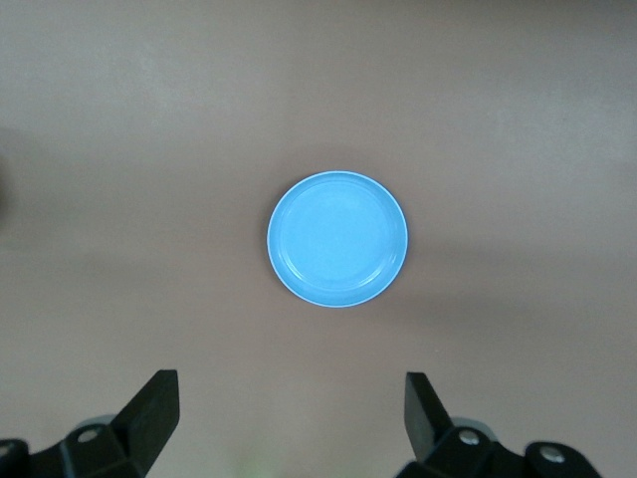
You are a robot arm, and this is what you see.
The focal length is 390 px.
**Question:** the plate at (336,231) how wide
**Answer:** 19.8 centimeters

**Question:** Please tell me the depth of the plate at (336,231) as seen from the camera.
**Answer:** 55.9 centimeters

